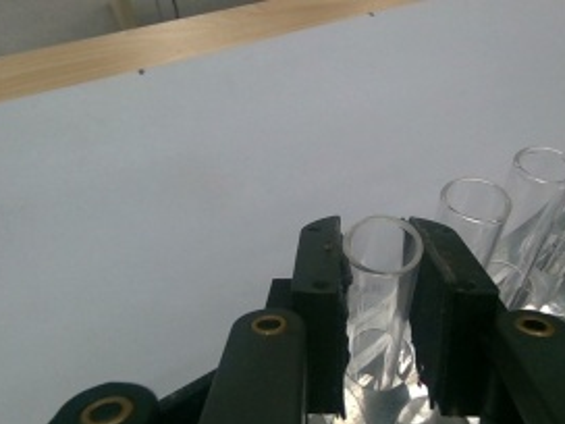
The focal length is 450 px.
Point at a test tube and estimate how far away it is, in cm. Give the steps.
Position in the image: (381, 242)
Edges: (383, 217), (383, 389)
Size in pixels = 389 - 217 = 172 px
Real size ≈ 3.7 cm
Distance from the camera = focal length × real size / size in pixels = 450 × 3.7 / 172 = 9.7 cm
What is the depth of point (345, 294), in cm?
8.7
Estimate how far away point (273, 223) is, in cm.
24.0
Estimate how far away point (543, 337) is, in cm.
7.0
